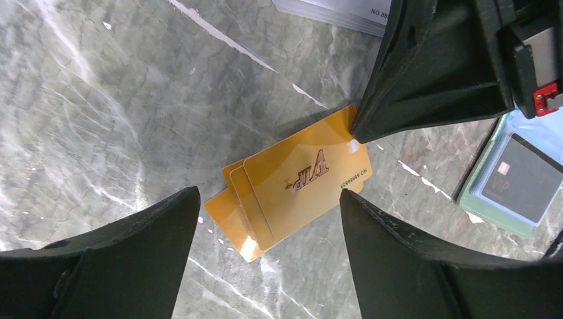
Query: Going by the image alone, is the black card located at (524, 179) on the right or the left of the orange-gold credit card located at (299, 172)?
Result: Right
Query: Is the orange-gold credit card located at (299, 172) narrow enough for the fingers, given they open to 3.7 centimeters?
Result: No
